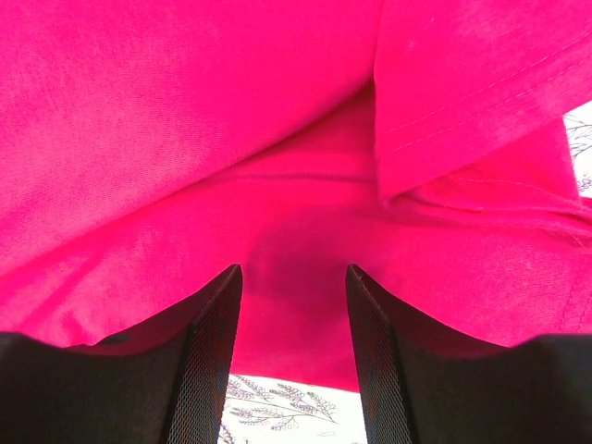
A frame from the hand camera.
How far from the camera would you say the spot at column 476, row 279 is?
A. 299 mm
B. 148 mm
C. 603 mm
B. 148 mm
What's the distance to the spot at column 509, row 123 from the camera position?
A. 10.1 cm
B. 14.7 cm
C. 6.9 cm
A. 10.1 cm
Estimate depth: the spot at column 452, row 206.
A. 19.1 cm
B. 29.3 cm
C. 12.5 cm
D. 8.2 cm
C. 12.5 cm
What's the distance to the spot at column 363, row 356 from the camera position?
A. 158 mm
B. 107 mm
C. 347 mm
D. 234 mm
B. 107 mm
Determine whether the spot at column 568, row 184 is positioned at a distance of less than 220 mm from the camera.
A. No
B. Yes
B. Yes
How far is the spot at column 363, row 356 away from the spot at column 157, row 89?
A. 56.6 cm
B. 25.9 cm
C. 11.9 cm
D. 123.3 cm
C. 11.9 cm
